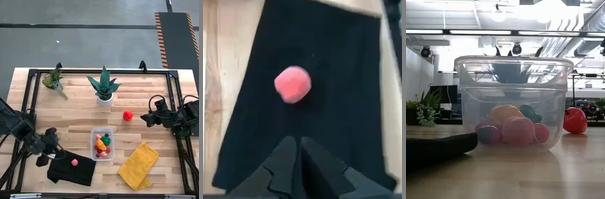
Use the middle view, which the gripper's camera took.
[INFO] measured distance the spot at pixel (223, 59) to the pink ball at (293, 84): 0.074 m
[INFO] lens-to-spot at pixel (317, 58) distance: 0.254 m
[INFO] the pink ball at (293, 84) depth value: 0.209 m
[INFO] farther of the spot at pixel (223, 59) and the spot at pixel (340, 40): the spot at pixel (340, 40)
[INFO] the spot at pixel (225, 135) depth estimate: 0.198 m
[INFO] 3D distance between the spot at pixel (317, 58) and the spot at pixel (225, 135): 0.126 m
